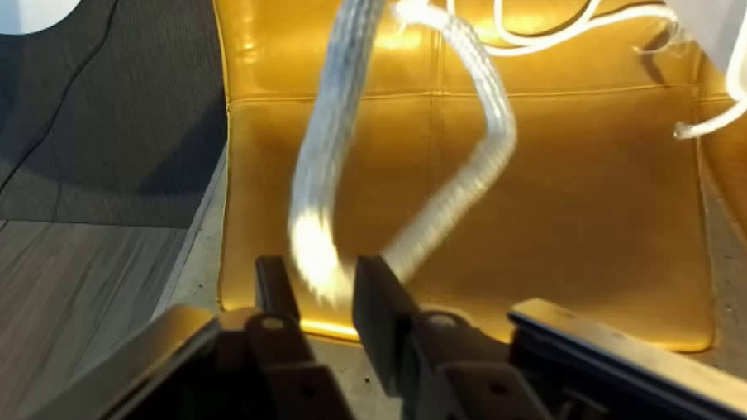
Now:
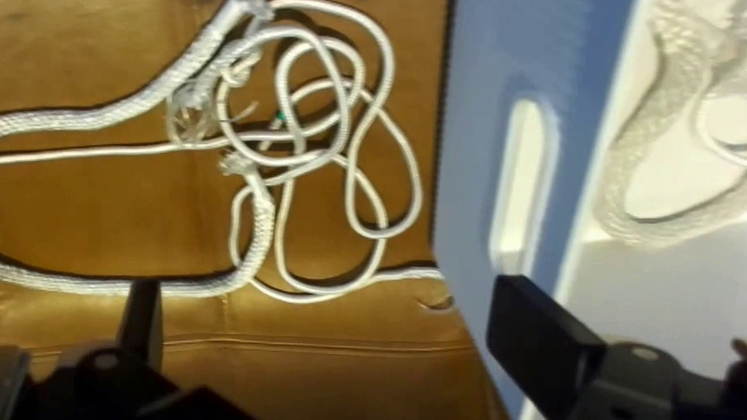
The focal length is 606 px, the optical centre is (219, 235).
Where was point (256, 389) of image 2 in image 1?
[464, 131]
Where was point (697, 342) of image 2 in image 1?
out of view
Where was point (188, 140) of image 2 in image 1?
out of view
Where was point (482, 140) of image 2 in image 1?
out of view
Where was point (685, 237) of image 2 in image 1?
out of view
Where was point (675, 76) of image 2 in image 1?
out of view
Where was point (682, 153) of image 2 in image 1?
out of view
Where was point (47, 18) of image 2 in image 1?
out of view
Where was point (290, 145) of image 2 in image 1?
out of view
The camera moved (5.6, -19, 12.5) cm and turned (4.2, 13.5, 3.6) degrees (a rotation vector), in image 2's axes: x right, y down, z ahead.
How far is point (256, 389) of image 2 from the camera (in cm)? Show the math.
Same point in image 1: (464, 131)
Lens distortion: small
Corrected for the turn = (464, 131) rotated by (-4.2, -13.5, -3.6) degrees = (303, 172)
Parallax in y = 172 - 389 = -217 px
Pixels from centre = 172 - 235 = -63 px
Depth = (focal length · move down - pixels from centre · move ahead) / parallax = (606 · (-19) - (-63) · 12.5) / (-217) = (-11514 - (-787.5)) / (-217) = -10726.5 / (-217) = 49.4 cm
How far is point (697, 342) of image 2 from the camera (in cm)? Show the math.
Same point in image 1: out of view, so can't triangulate
Depth ≈ 37.8 cm
